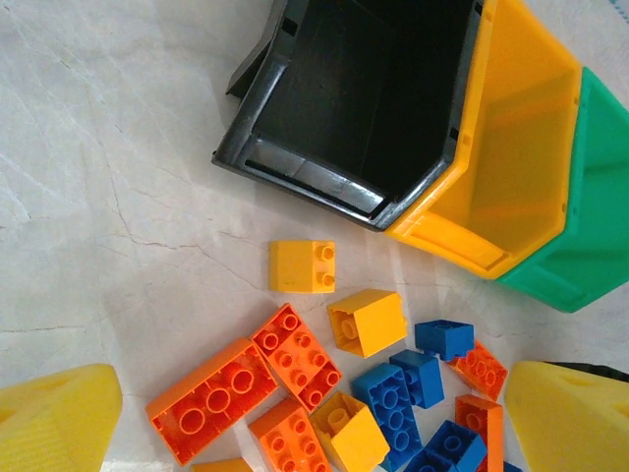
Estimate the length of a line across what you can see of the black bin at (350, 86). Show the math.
Actual size ~ 13.2 cm
Opposite edges: (236, 72), (459, 122)
Size in pixels = sqrt((459 - 236)**2 + (122 - 72)**2) = 229 px
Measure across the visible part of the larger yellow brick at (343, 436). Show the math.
Actual size ~ 3.5 cm
Opposite edges: (324, 447), (374, 421)
Size in pixels = sqrt((374 - 324)**2 + (447 - 421)**2) = 56 px
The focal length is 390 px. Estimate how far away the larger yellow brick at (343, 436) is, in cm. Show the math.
Distance from the camera = focal length * actual size / size in pixels = 390 * 3.5 / 56 = 24.4 cm
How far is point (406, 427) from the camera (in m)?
0.275
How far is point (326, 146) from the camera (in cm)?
27.0
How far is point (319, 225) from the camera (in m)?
0.268
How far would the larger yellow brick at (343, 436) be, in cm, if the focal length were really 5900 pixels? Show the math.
Distance from the camera = focal length * actual size / size in pixels = 5900 * 3.5 / 56 = 368.8 cm
